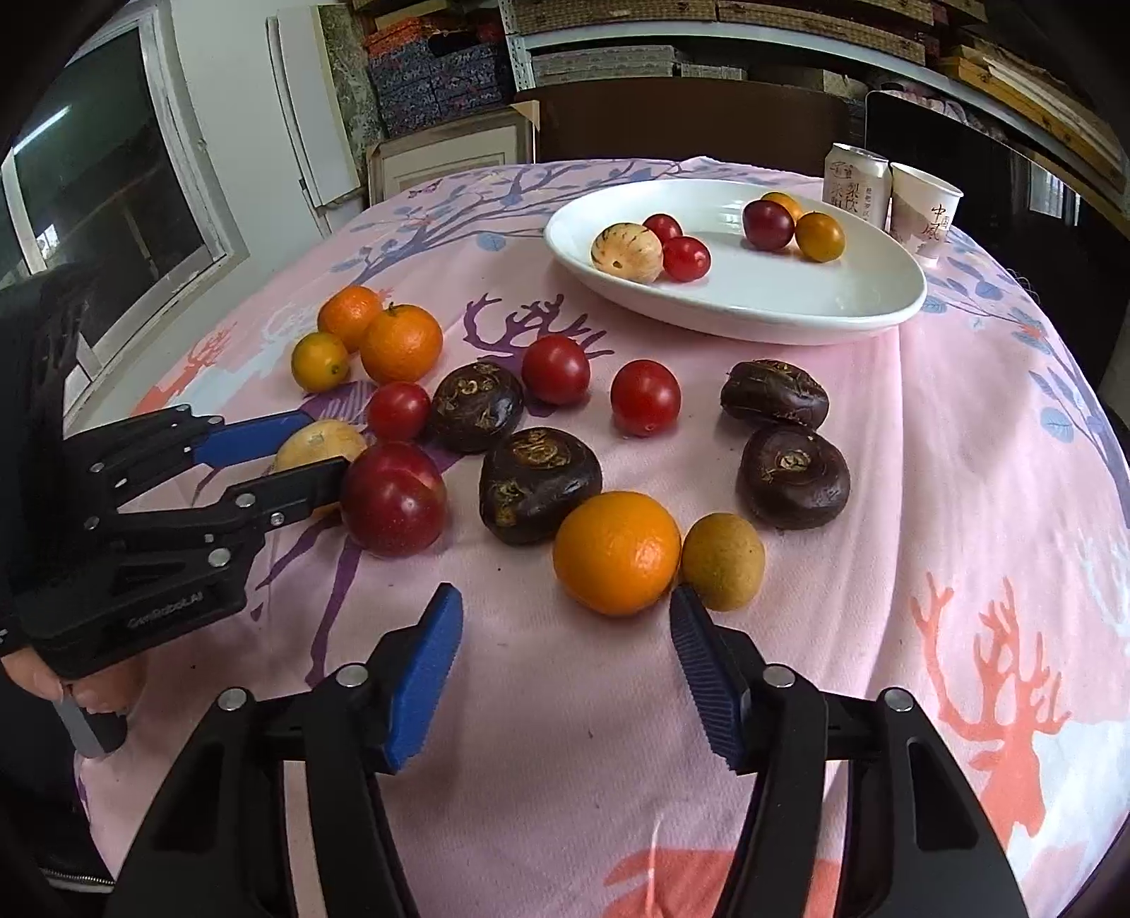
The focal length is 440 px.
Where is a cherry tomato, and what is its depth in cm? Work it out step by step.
Location: (645, 390)
Opposite edges: (645, 359), (645, 436)
Size in the image = 436 - 359 = 77 px
Actual size ≈ 3.0 cm
Distance from the camera = focal length * actual size / size in the image = 440 * 3.0 / 77 = 17.1 cm
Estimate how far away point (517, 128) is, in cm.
89.4
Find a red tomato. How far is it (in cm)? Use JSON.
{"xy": [684, 256], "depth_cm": 21.7}
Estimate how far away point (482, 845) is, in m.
0.086
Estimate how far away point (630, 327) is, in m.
0.221
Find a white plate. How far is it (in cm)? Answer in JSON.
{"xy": [778, 298], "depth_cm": 21.7}
